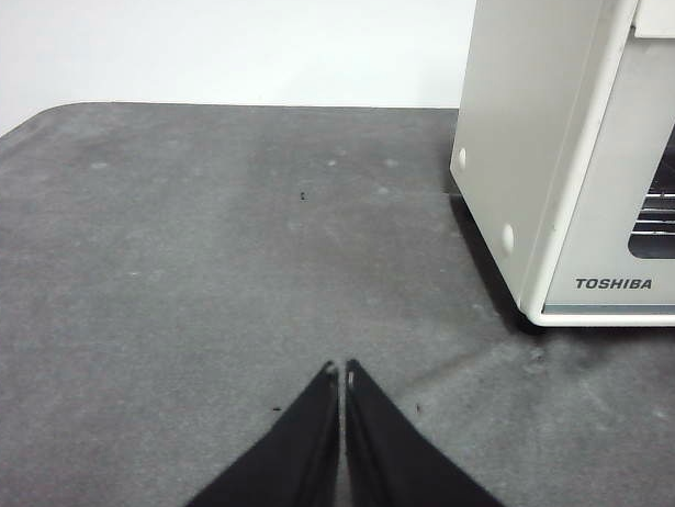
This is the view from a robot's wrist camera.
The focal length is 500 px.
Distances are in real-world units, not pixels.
<question>Straight-line distance, point 110,315 to point 225,255?</question>
<answer>Roughly 9.2cm.</answer>
<question>How far away does point 380,153 sit from the point where this was shot?</question>
<answer>Roughly 55.7cm.</answer>
<question>Depth estimate for point 110,315, please.</question>
<answer>Roughly 31.7cm.</answer>
<question>camera to the oven near 554,157 distance pls</question>
<answer>Roughly 24.2cm.</answer>
<question>Range to point 644,488?</question>
<answer>Roughly 22.0cm.</answer>
<question>At what distance from the camera does point 527,338 appear?</question>
<answer>Roughly 30.2cm.</answer>
